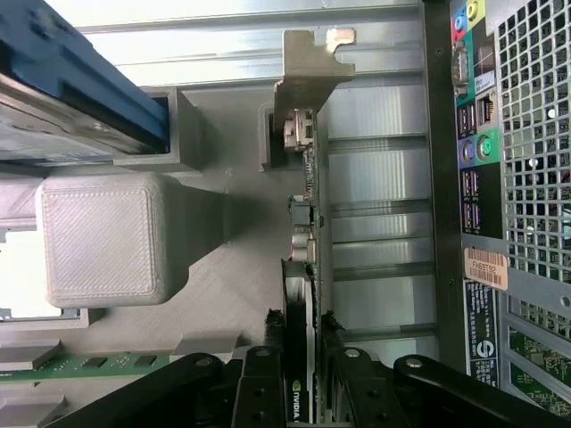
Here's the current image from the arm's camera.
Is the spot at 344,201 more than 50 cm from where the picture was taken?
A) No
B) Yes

A) No

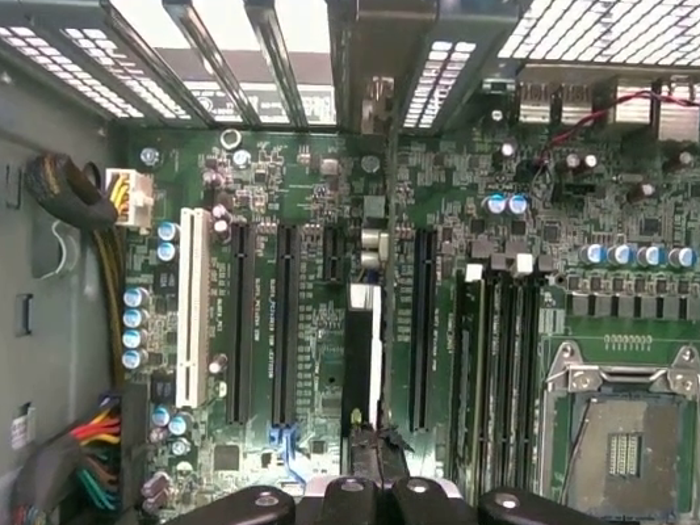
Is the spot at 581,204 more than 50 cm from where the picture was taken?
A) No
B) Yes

A) No

